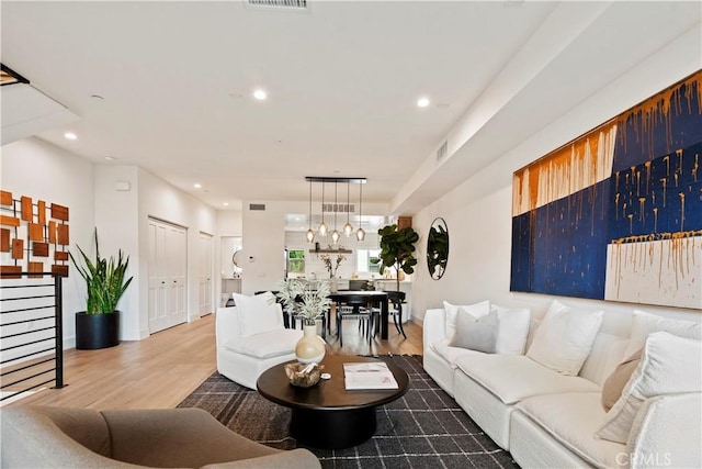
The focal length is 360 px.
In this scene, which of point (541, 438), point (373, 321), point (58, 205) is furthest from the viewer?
point (373, 321)

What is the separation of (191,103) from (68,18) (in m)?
1.27

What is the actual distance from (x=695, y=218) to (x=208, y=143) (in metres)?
4.85

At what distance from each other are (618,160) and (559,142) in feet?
2.39

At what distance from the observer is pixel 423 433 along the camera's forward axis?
2.68 m

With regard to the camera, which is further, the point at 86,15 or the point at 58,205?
the point at 58,205

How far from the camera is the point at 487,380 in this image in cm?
256

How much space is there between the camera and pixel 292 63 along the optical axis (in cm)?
285

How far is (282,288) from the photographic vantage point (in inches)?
107

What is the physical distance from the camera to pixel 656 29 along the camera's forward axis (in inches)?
77.0

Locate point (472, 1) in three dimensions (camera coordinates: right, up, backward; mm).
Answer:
(718, 1378, -2133)

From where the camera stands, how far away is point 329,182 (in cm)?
702

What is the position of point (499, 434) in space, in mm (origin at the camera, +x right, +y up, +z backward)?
(987, -1325, -2389)

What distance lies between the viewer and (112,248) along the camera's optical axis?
19.4ft

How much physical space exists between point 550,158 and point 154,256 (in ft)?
21.4

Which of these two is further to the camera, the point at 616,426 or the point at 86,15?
the point at 86,15

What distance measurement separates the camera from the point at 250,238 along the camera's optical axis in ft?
28.7

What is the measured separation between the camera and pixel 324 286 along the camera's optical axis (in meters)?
2.75

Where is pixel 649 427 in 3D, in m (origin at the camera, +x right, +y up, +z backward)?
(1.17, -0.75, -1.41)

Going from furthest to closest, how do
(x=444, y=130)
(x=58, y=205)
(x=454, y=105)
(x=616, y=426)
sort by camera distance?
1. (x=58, y=205)
2. (x=444, y=130)
3. (x=454, y=105)
4. (x=616, y=426)

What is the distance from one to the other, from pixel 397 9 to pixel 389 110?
1.48m

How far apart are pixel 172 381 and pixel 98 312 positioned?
252cm

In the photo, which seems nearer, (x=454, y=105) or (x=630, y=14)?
(x=630, y=14)
